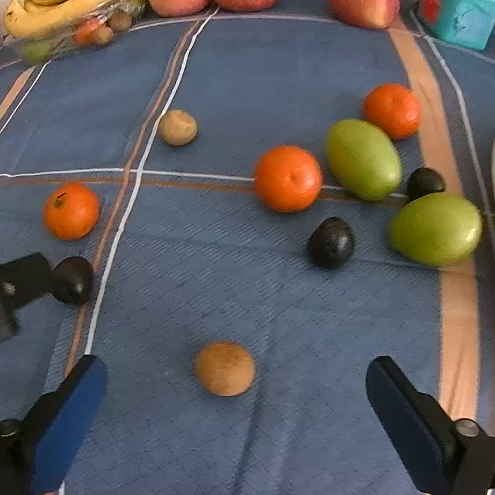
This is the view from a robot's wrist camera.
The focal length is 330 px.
If objects are stored in an array ordered by image column, with index 0 at the left, which gets the last index: the green fruit at pixel (x=362, y=158) or the small brown round fruit at pixel (x=224, y=368)?
=> the green fruit
If a text caption were centered exactly between the small brown round fruit at pixel (x=224, y=368) and the small dark fruit at pixel (x=332, y=243), on which side of the caption would the small brown round fruit at pixel (x=224, y=368) be: left or right?
=> left
To slide the small dark fruit at pixel (x=332, y=243) to the horizontal centre of the photo, which way should it move, left or right?
=> left
